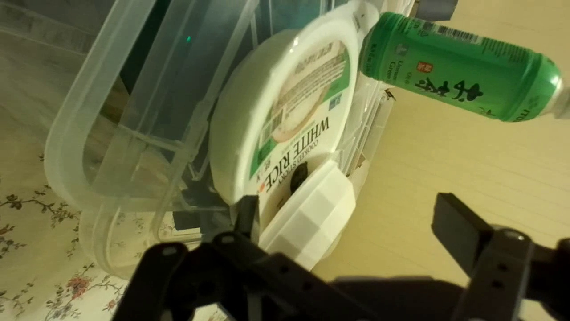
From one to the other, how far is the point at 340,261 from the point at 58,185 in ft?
5.898

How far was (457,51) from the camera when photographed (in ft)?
0.975

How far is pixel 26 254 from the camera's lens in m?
0.402

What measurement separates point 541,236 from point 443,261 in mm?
454

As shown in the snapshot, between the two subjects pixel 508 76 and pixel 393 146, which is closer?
pixel 508 76

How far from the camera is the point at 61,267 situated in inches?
17.90

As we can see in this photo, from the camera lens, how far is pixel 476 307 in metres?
0.074

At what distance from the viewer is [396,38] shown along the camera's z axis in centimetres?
31.5

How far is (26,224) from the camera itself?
1.276 ft

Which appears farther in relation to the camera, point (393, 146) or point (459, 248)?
point (393, 146)

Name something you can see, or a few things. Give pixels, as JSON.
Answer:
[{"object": "white bowl labelled white rice", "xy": [307, 102]}]

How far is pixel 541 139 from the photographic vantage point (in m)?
1.610

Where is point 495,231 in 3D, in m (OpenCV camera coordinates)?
(0.075, 0.024, 0.118)

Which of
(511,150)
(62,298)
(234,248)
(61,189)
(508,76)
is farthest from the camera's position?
(511,150)

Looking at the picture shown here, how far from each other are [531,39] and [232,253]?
219.9cm

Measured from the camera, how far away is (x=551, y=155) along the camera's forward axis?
158.4cm

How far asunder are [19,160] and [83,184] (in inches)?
11.87

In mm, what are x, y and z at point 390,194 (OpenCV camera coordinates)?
(568, 171, 1802)
